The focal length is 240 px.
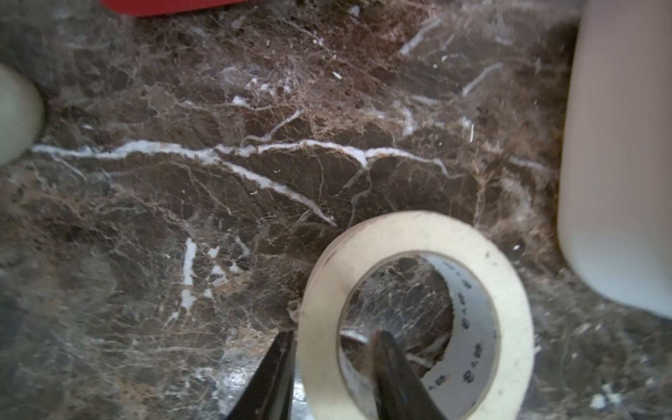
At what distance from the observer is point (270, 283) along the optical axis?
146mm

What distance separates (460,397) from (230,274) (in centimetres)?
13.9

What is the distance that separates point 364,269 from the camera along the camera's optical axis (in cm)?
11.2

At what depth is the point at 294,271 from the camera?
14.8 cm

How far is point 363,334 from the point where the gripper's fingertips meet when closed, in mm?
59

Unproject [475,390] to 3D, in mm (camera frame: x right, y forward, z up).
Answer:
(69, 115, -83)

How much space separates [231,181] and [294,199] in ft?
0.135

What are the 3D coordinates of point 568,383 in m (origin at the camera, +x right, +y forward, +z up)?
(0.153, 0.153, -0.106)

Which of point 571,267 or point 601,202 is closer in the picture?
point 601,202

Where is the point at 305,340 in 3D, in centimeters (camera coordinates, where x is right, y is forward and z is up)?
(-1.3, 10.8, -5.6)

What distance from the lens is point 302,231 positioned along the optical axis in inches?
5.95

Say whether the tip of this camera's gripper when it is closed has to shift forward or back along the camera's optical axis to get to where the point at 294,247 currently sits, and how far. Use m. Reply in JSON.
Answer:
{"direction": "forward", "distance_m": 0.054}

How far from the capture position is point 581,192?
142mm

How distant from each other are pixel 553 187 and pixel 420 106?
0.110m

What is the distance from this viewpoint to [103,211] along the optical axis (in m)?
0.144

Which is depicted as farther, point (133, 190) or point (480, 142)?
point (480, 142)

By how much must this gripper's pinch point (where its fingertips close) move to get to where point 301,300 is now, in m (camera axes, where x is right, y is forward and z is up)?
(-0.020, 0.051, -0.002)

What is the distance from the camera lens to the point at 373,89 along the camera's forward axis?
0.167m

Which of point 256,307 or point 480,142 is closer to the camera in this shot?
point 256,307

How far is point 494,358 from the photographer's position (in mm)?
115

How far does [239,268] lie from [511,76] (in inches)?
9.17

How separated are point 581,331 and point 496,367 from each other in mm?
97

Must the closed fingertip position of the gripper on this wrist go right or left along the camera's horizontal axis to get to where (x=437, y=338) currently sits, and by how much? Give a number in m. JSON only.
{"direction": "right", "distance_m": 0.066}

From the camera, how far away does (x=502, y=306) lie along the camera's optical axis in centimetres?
11.8

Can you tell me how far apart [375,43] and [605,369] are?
261 mm
